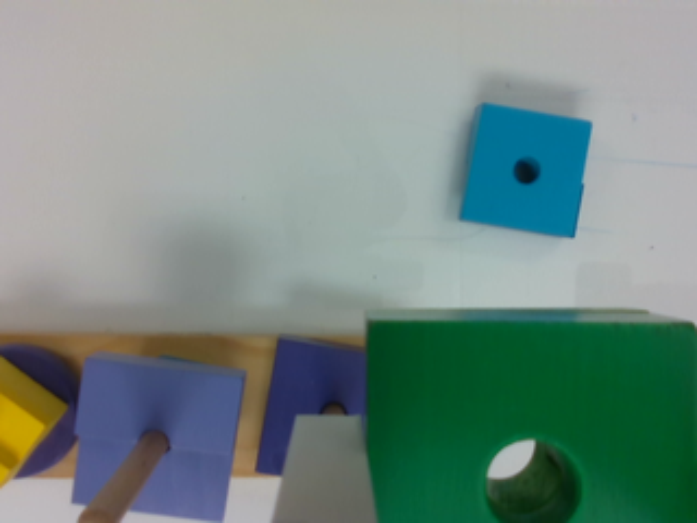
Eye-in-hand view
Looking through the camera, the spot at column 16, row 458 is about 13.7 in away.
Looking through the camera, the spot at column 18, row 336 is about 15.5 in away.
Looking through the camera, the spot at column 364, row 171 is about 16.5 in away.
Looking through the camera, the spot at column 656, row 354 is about 4.2 in away.
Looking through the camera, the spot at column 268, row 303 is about 16.4 in away.
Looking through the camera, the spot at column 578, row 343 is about 4.2 in away.
